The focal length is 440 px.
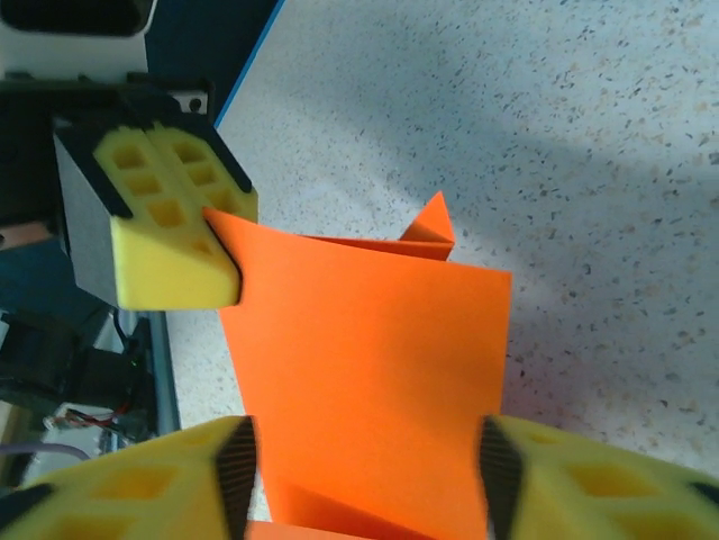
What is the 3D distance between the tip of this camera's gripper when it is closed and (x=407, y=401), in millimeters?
23

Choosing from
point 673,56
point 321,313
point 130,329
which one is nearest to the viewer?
point 321,313

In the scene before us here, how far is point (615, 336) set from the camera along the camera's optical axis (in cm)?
14.8

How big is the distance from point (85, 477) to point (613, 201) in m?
0.177

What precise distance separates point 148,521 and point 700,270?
0.158 m

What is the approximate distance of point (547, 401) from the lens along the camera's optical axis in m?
0.158

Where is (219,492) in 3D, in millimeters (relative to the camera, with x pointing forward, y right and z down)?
(73, -24, 36)

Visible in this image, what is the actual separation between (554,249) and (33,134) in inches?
7.46

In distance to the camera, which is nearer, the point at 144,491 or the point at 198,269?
the point at 144,491

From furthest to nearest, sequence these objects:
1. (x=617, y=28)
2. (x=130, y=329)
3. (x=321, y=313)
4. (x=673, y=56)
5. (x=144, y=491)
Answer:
(x=130, y=329) → (x=617, y=28) → (x=673, y=56) → (x=321, y=313) → (x=144, y=491)

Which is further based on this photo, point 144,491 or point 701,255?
point 701,255

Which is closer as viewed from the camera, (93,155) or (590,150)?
(93,155)

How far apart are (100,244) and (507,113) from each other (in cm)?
18.9

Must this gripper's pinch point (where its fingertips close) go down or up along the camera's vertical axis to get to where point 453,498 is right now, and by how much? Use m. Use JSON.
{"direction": "down", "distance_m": 0.027}

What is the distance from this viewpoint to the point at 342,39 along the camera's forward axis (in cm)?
40.8

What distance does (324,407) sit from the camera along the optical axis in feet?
0.434

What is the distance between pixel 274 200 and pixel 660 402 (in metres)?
0.335

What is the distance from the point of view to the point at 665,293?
14.0cm

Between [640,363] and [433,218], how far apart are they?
0.300ft

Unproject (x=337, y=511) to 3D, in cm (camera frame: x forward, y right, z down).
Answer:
(15.4, -0.8, 8.3)

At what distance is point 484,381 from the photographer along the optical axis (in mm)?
100

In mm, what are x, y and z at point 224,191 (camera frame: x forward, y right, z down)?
(148, -46, -28)

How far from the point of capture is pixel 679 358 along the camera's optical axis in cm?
13.2

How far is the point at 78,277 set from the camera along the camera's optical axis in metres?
0.155

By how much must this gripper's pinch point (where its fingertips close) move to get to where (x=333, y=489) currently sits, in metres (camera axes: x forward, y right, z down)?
(0.055, -0.011, 0.038)

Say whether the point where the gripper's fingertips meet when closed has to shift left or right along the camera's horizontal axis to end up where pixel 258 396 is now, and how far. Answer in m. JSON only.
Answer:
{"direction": "left", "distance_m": 0.037}

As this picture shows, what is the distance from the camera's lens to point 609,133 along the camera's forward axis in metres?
0.174
